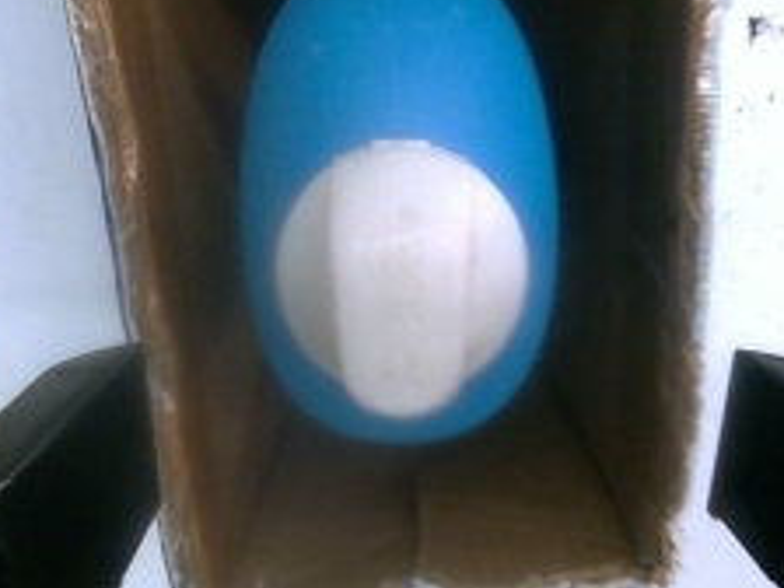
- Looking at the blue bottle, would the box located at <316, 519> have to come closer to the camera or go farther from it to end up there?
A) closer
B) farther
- A)
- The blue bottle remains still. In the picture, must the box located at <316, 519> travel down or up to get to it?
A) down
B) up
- B)
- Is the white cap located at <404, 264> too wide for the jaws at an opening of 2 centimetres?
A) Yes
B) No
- A)
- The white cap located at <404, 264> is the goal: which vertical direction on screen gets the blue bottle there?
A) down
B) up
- A)
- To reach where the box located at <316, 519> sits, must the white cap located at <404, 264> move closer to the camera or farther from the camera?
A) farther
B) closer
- A)
